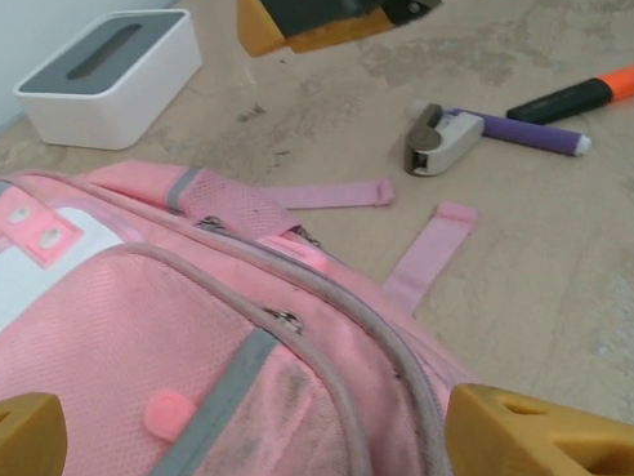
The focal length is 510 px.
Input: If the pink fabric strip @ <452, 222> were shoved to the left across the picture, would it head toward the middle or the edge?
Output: the middle
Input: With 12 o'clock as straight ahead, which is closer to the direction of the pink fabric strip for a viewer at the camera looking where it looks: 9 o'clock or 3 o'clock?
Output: 3 o'clock
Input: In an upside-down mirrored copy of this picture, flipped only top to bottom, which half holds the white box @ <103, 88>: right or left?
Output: left
